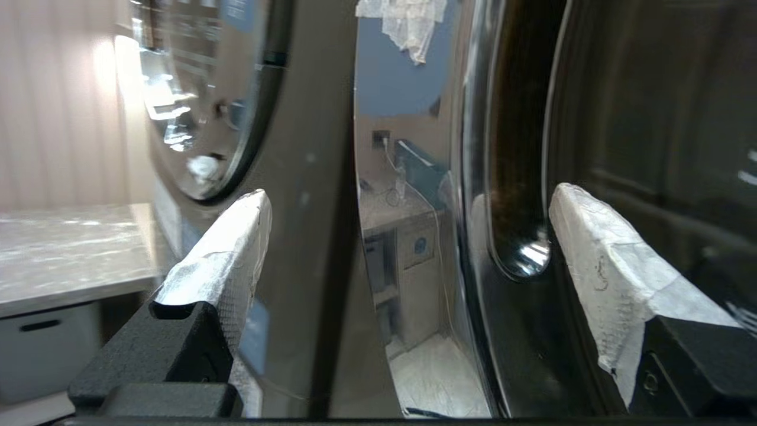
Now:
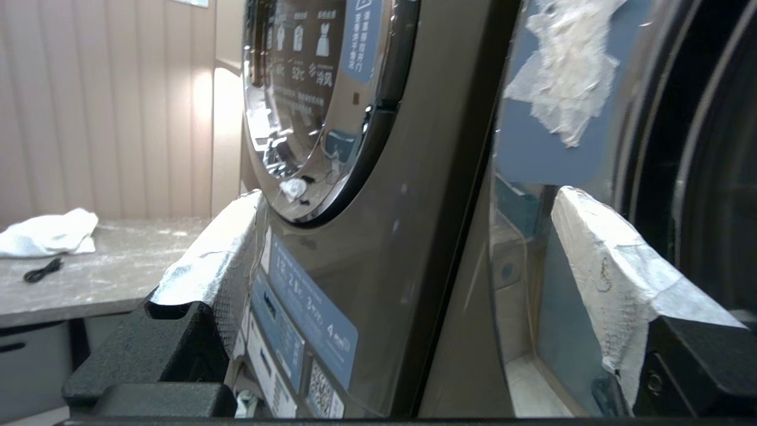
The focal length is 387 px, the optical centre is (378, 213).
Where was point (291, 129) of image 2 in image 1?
[194, 97]
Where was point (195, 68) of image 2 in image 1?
[92, 35]
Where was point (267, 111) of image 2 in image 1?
[167, 77]
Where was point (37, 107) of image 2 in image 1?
out of view
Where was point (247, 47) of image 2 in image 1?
[136, 2]
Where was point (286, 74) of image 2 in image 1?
[178, 32]
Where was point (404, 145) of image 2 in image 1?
[297, 103]
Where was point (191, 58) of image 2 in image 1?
[86, 23]
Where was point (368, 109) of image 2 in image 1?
[257, 65]
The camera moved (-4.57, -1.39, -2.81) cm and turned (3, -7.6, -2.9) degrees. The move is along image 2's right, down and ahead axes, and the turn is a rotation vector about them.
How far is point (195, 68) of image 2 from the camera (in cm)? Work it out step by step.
Match in image 1: (92, 35)
Lens distortion: small
Without the rotation = (92, 35) rotated by (-3, 7.6, 2.9) degrees = (177, 60)
Parallax in x = 177 - 195 = -18 px
Pixels from centre = 177 - 378 = -201 px
Depth = (focal length * move right - pixels from centre * move ahead) / parallax = (387 * (-4.57) - (-201) * (-2.81)) / (-18) = (-1768.59 - 564.81) / (-18) = -2333.4 / (-18) = 129.6 cm
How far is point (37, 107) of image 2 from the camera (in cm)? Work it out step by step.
Match in image 1: out of view, so can't triangulate
Depth ~ 112.2 cm
